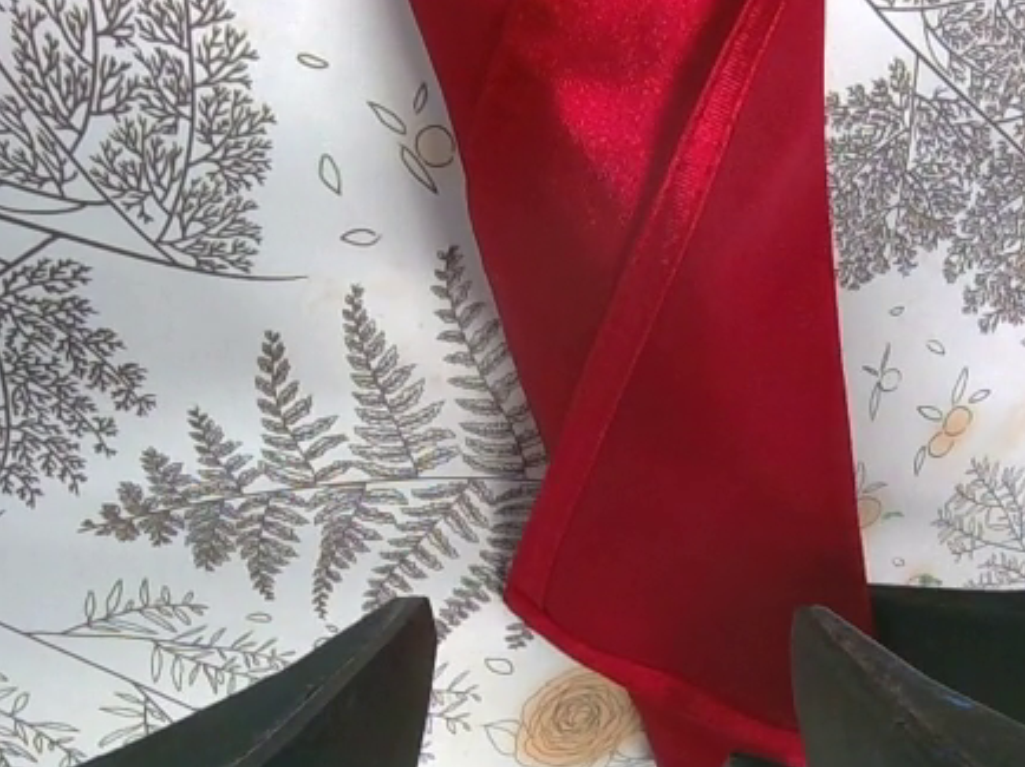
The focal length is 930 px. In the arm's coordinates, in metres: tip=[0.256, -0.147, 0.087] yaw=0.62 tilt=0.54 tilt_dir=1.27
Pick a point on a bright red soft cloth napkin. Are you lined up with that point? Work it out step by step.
Bright red soft cloth napkin: at (631, 79)
Going straight down, the gripper lands at: (476, 439)
Offset right in the image ≈ 0.030 m
Offset up in the image ≈ 0.072 m
Image right, in the arm's axes = (cos(yaw), sin(yaw)) = (cos(0.62), sin(0.62)) = (0.814, 0.581)
Image up, in the arm's axes = (-sin(yaw), cos(yaw)) = (-0.581, 0.814)
Move = offset right × image right + offset up × image up = 0.030 × (0.814, 0.581) + 0.072 × (-0.581, 0.814) = (-0.017, 0.076) m
New position = tip + move = (0.256, -0.147) + (-0.017, 0.076) = (0.239, -0.071) m
Length of the move = √((-0.017)² + 0.076²) = 0.078 m
Lined up (within 0.02 m)? 0.078 ≥ 0.02, so no
